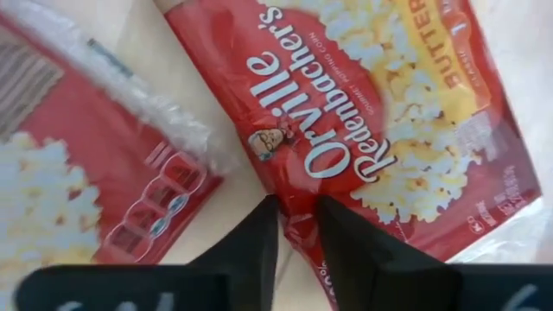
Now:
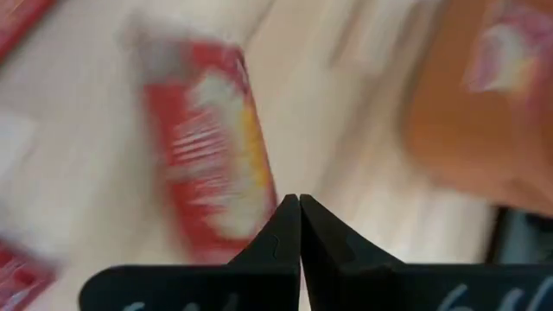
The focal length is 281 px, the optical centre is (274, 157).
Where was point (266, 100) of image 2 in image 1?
out of view
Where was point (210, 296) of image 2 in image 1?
on the gripper
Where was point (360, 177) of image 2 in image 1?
out of view
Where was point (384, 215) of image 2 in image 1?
out of view
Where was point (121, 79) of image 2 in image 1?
out of view
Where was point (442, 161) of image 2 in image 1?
out of view
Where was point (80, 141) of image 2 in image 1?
out of view
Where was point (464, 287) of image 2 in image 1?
on the gripper
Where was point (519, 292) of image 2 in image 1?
on the gripper
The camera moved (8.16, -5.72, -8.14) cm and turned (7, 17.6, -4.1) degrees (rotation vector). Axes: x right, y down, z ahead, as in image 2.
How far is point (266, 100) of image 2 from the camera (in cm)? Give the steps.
Match in image 1: out of view, so can't triangulate
Depth ≈ 23.5 cm
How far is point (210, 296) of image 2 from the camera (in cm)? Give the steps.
Match in image 1: it moves with the camera, so can't triangulate
Depth ≈ 3.5 cm
